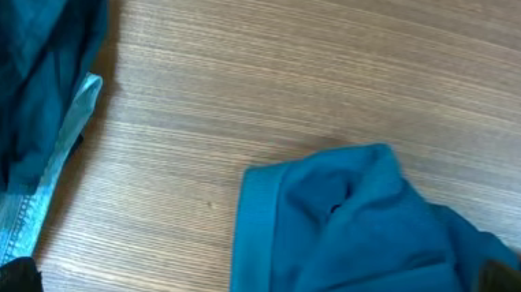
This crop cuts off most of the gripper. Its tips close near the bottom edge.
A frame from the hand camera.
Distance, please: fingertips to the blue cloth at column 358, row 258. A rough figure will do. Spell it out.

twenty-nine centimetres

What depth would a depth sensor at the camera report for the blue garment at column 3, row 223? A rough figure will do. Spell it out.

thirty-four centimetres

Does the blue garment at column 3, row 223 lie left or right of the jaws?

left

